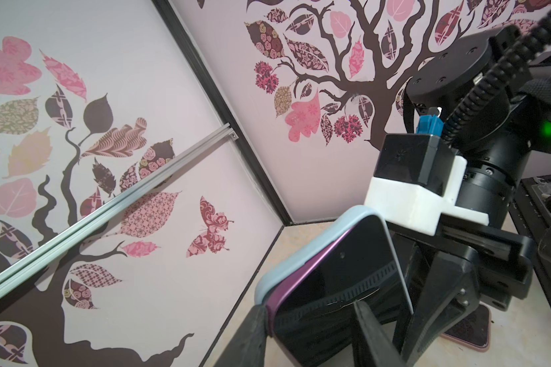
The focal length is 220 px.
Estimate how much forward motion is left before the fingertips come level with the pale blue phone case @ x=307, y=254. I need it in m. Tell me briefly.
Around 0.015m forward.
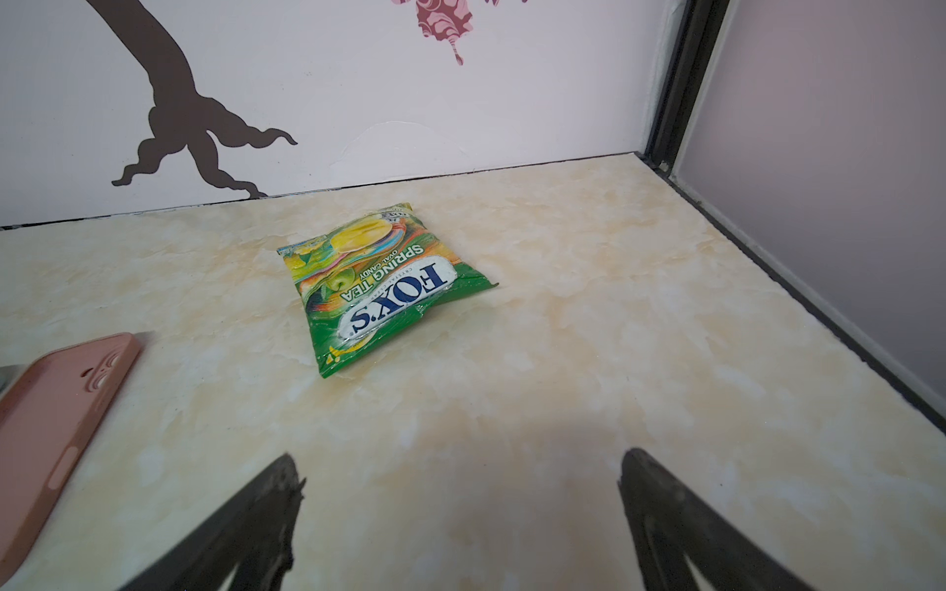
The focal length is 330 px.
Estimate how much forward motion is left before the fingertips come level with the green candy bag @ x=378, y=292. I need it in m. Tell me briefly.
Around 0.156m forward.
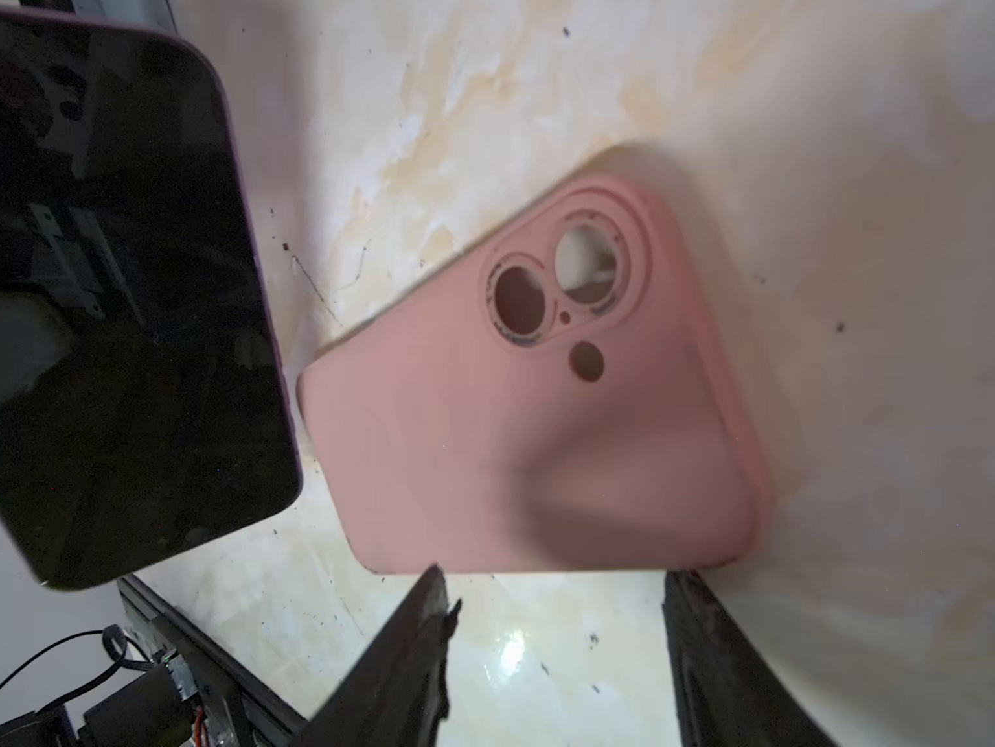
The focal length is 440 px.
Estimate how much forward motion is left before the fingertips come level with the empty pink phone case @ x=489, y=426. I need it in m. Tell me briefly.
Around 0.027m forward.
